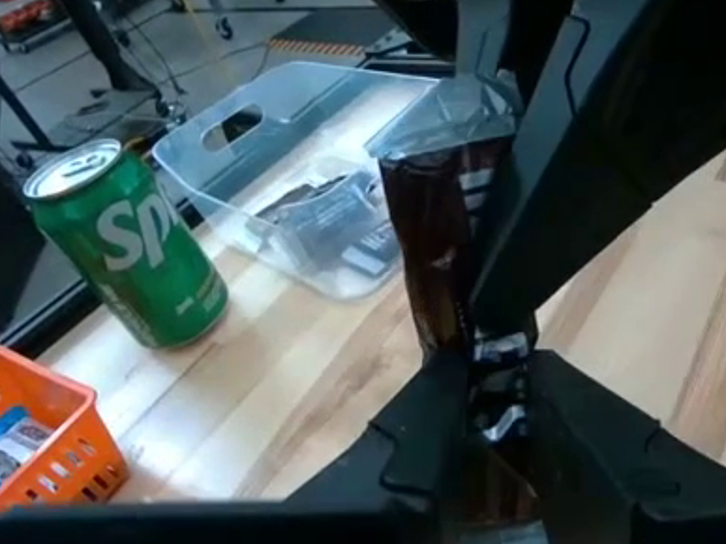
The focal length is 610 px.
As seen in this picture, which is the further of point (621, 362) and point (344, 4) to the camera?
point (344, 4)

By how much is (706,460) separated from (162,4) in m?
4.981

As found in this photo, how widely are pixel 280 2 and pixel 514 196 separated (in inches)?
174.87

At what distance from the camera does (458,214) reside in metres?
0.099

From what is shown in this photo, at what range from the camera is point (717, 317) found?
27.6 centimetres

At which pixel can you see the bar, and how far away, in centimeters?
(432, 250), 9.9 centimeters

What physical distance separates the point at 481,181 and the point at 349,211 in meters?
0.306

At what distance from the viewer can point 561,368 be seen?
0.093 m

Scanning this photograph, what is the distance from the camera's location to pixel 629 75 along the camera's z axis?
0.287ft

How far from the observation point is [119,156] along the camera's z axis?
1.135 feet

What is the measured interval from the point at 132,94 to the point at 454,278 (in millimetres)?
3606

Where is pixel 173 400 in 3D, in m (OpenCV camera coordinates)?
(-0.108, 0.075, 0.369)

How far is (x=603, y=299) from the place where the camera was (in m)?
0.310

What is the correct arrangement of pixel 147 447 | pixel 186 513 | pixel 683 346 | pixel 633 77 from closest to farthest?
1. pixel 186 513
2. pixel 633 77
3. pixel 683 346
4. pixel 147 447

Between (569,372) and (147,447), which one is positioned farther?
(147,447)

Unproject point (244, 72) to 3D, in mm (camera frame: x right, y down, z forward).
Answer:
(-616, -1068, 3344)

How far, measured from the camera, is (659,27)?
0.085m

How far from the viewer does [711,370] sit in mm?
257
